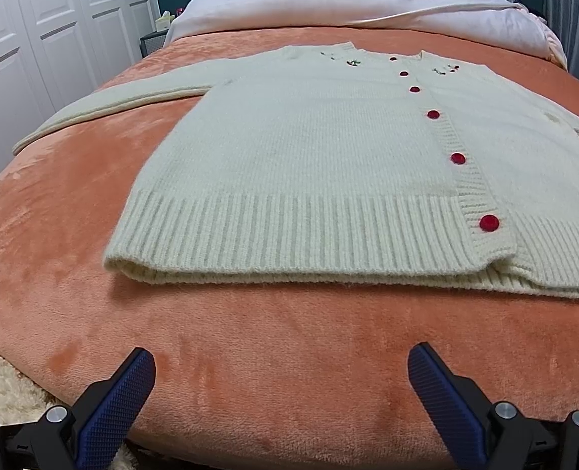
How far back from the lens is the orange blanket at (67, 211)?
A: 4cm
B: 21cm
C: 10cm

B: 21cm

hey which is further back, the cream cardigan at (331, 170) or the spot at (467, 91)
A: the cream cardigan at (331, 170)
B: the spot at (467, 91)

B: the spot at (467, 91)

Compute the depth of the spot at (100, 207) in camera coordinates.
A: 11cm
B: 21cm

B: 21cm

Need depth of the spot at (224, 168) from the camera.
A: 35cm
B: 21cm
C: 58cm
D: 13cm

B: 21cm

